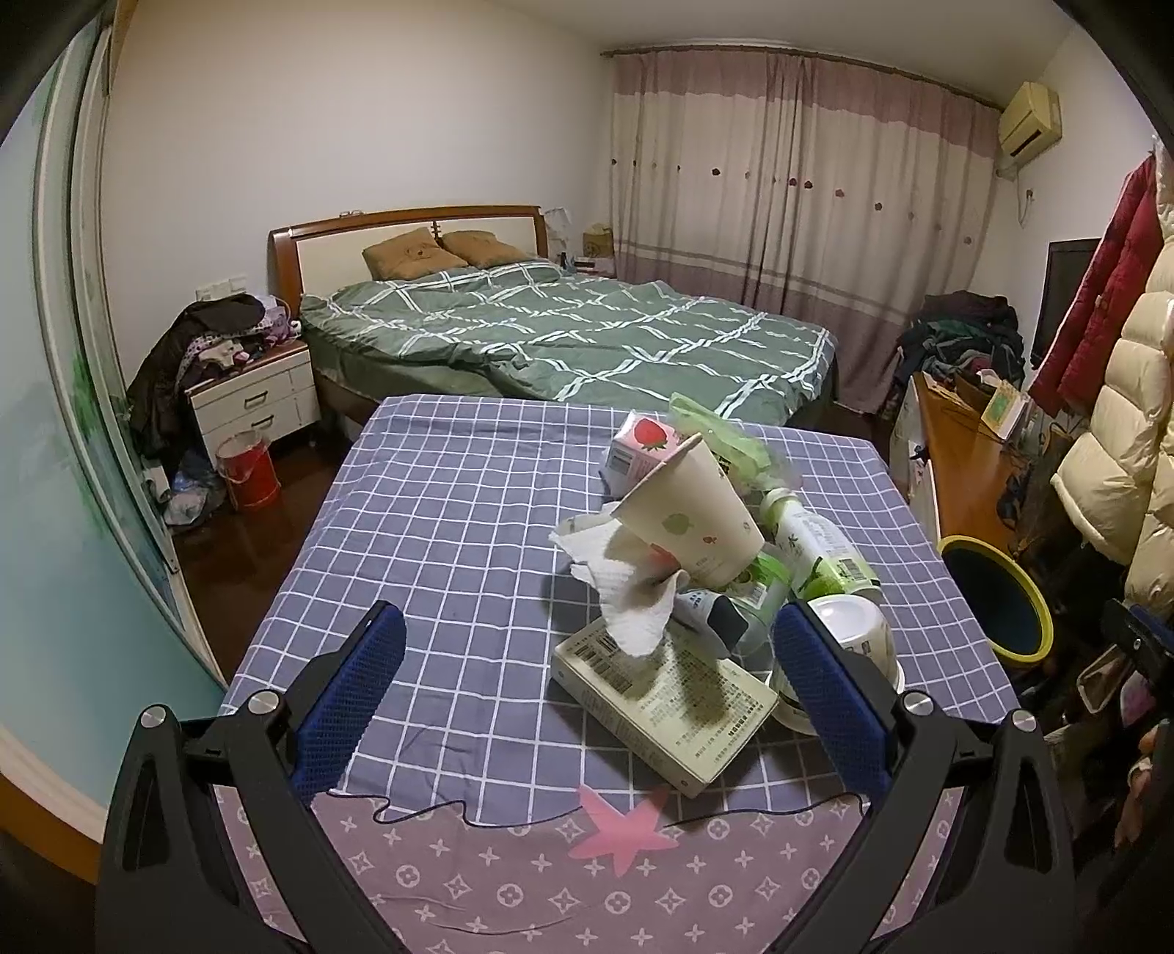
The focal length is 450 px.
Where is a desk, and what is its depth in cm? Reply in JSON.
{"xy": [439, 529], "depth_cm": 37.6}
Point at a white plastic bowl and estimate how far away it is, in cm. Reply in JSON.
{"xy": [851, 624], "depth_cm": 21.2}
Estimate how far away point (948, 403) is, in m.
1.409
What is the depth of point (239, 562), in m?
1.281
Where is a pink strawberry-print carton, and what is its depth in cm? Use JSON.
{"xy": [638, 448], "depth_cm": 40.1}
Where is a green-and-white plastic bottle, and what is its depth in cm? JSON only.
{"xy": [815, 543], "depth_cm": 31.2}
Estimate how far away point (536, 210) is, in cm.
279.6
